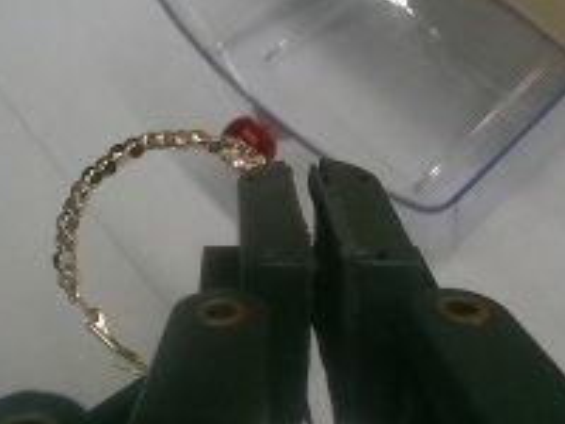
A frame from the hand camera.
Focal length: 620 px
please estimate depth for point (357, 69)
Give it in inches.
Somewhere near 8.9 in.
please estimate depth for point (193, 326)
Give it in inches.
Somewhere near 2.7 in.
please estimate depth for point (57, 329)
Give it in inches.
Somewhere near 7.6 in.
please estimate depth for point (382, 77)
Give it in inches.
Somewhere near 8.8 in.
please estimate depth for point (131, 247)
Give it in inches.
Somewhere near 8.0 in.
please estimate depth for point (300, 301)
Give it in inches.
Somewhere near 3.1 in.
